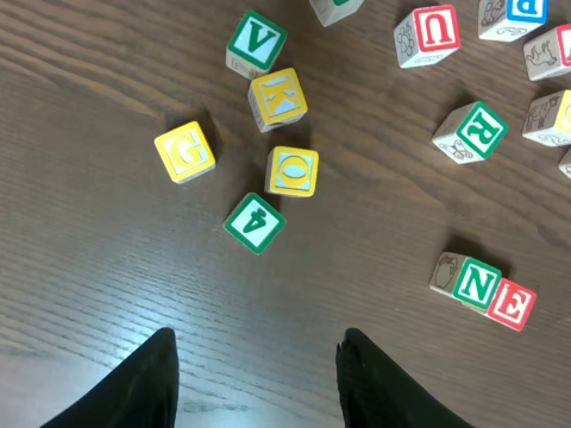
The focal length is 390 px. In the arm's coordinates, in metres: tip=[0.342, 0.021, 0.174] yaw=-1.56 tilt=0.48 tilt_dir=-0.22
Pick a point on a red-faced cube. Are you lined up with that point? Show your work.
Red-faced cube: at (512, 303)
Spot straight below the gripper: (223, 263)
Gap right in the picture ~ 0.200 m
Gap up in the picture ~ -0.026 m
Picture right, in the arm's axes = (cos(yaw), sin(yaw)) = (cos(-1.56), sin(-1.56)) = (0.011, -1.000)
Picture up, in the arm's axes = (-sin(yaw), cos(yaw)) = (1.000, 0.011)
Move = gap right * picture right + gap up * picture up = 0.200 * (0.011, -1.000) + (-0.026) * (1.000, 0.011) = (-0.024, -0.200) m
Goal = tip + move = (0.342, 0.021) + (-0.024, -0.200) = (0.318, -0.179) m
Length of the move = sqrt((-0.024)**2 + (-0.200)**2) = 0.201 m
Lined up (within 0.02 m)? 0.201 >= 0.02, so no
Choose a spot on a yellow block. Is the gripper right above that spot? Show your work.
Yellow block: at (187, 156)
Spot straight below the gripper: (223, 263)
Gap right in the picture ~ -0.024 m
Gap up in the picture ~ 0.071 m
Picture right, in the arm's axes = (cos(yaw), sin(yaw)) = (cos(-1.56), sin(-1.56)) = (0.011, -1.000)
Picture up, in the arm's axes = (-sin(yaw), cos(yaw)) = (1.000, 0.011)
Move = gap right * picture right + gap up * picture up = -0.024 * (0.011, -1.000) + 0.071 * (1.000, 0.011) = (0.071, 0.025) m
Goal = tip + move = (0.342, 0.021) + (0.071, 0.025) = (0.413, 0.046) m
Length of the move = sqrt(0.071**2 + 0.025**2) = 0.075 m
Lined up (within 0.02 m)? 0.075 >= 0.02, so no
